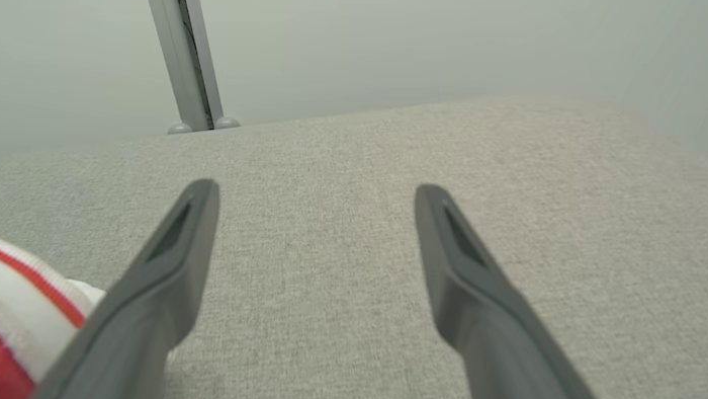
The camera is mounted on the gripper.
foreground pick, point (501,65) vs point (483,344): point (483,344)
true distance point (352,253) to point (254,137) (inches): 7.1
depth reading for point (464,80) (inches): 28.4
